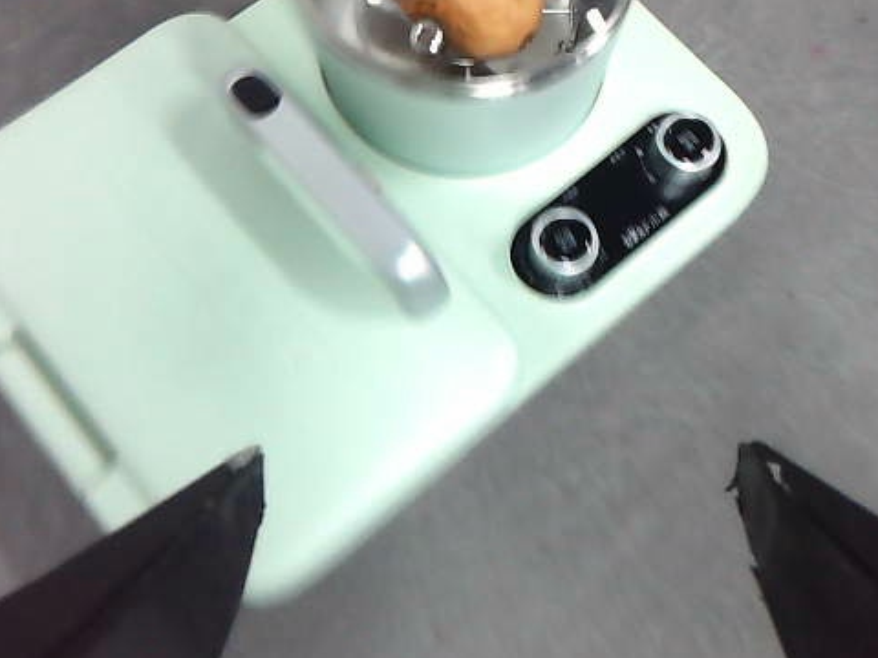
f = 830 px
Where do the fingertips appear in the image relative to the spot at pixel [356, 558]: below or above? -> The fingertips appear above the spot at pixel [356, 558] in the image.
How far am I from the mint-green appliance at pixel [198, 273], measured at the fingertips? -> About 28.8 centimeters from the mint-green appliance at pixel [198, 273].
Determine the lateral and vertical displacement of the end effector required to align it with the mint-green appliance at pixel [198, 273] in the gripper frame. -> The in-plane displacement from the gripper axis to the mint-green appliance at pixel [198, 273] amounts to 13.8 centimeters left and 6.0 centimeters down.
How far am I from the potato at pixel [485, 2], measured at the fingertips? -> About 29.1 centimeters from the potato at pixel [485, 2].
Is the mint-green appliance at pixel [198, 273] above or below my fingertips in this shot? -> In the shot, the mint-green appliance at pixel [198, 273] is above the fingertips.
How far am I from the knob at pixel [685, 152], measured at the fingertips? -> About 32.6 centimeters from the knob at pixel [685, 152].
